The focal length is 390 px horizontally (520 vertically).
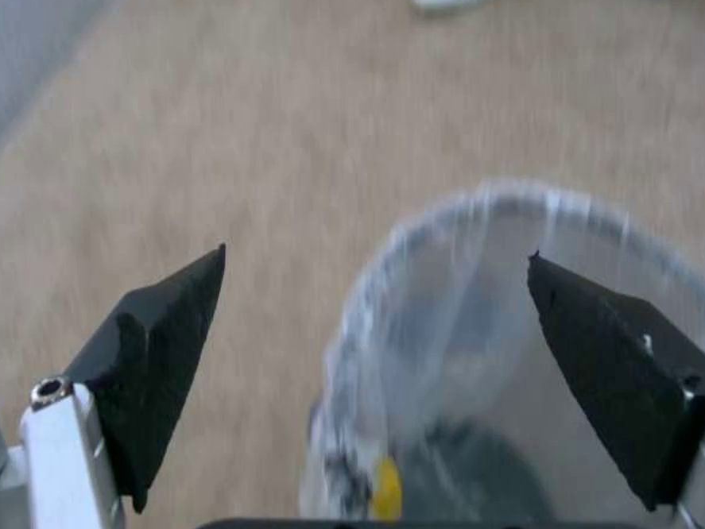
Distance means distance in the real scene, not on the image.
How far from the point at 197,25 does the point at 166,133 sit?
283mm

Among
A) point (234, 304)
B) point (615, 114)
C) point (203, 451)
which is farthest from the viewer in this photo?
point (615, 114)

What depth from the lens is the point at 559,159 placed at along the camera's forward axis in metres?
0.59

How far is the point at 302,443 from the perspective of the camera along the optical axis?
427 millimetres

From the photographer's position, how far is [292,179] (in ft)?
2.02

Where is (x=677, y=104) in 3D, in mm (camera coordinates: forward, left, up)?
(624, -522, 193)

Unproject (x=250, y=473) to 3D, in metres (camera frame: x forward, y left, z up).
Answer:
(0.414, 0.110, -0.170)

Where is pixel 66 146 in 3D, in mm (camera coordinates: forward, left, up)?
(702, 527, 163)

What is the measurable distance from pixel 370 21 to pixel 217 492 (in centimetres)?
72.1

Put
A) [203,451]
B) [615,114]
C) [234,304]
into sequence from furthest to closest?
[615,114] → [234,304] → [203,451]

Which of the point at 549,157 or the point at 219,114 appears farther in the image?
the point at 219,114

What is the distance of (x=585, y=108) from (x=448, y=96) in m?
0.22

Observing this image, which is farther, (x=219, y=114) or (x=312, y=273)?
(x=219, y=114)

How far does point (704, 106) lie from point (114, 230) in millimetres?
940

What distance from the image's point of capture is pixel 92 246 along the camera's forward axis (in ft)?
1.91

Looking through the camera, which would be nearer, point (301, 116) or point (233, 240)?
point (233, 240)

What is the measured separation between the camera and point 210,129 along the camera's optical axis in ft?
2.27

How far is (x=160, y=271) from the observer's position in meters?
0.56

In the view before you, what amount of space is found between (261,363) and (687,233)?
56.6 cm

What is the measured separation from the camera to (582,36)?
0.73 meters

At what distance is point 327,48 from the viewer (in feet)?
2.56

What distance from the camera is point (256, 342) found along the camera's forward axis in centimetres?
48.9

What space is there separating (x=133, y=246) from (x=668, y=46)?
37.08 inches
